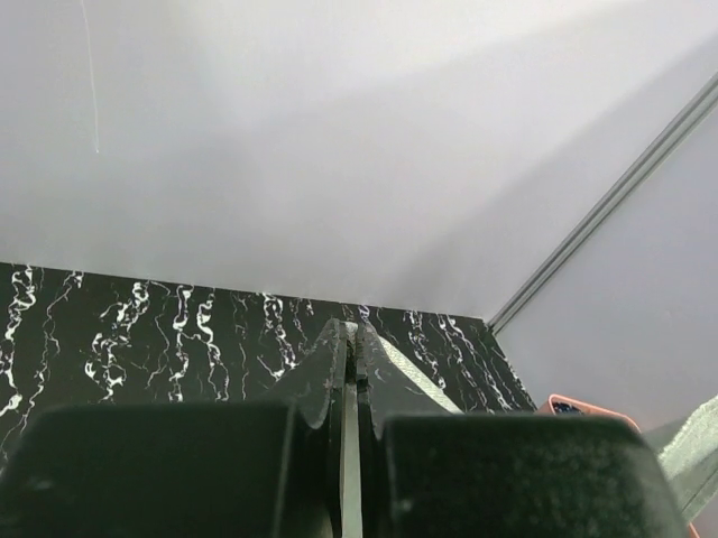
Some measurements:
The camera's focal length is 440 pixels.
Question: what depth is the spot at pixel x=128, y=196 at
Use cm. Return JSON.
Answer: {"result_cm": 64.4}

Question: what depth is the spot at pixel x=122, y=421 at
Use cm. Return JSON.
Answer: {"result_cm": 3.4}

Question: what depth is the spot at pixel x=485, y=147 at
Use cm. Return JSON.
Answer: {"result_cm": 76.7}

